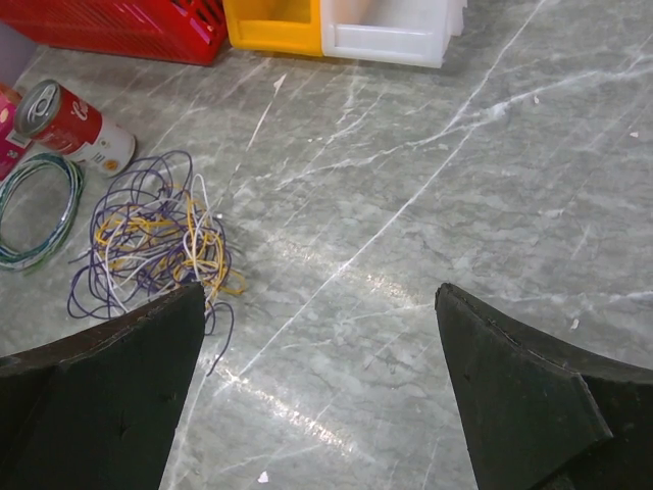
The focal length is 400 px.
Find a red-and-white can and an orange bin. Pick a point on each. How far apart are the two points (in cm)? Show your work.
Red-and-white can: pixel (53, 116), depth ≈ 40.0 cm
Orange bin: pixel (287, 26), depth ≈ 40.2 cm
Gap across the image ≈ 25.3 cm
Depth gap = 40.2 - 40.0 = 0.2 cm
Distance = √(gap across the image² + depth gap²) = √(25.3² + 0.2²) = 25.3 cm
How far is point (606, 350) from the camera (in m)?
0.267
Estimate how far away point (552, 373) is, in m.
0.071
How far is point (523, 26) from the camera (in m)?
0.361
